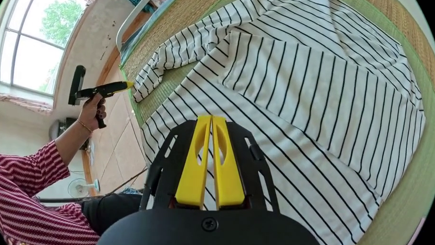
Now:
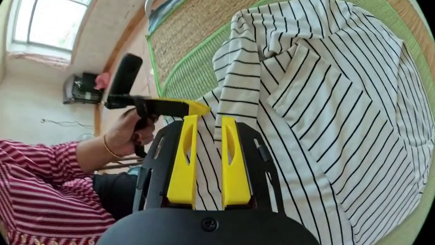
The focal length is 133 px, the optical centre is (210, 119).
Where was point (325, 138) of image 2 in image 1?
[277, 93]
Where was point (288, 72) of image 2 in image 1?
[230, 55]
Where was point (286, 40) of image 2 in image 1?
[222, 32]
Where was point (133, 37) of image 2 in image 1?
[110, 77]
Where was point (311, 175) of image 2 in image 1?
[279, 130]
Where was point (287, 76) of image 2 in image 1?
[230, 59]
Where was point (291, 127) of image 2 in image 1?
[244, 95]
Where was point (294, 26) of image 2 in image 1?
[227, 21]
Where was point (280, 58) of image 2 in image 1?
[220, 47]
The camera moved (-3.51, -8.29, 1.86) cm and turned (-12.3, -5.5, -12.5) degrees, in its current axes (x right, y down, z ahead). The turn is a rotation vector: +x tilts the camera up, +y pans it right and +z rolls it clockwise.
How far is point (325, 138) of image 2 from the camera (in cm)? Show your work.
In image 1: (277, 93)
Lens distortion: too large to triangulate
Estimated depth ≈ 15.2 cm
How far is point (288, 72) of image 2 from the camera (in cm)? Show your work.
In image 1: (230, 55)
Lens distortion: too large to triangulate
Estimated depth ≈ 18.6 cm
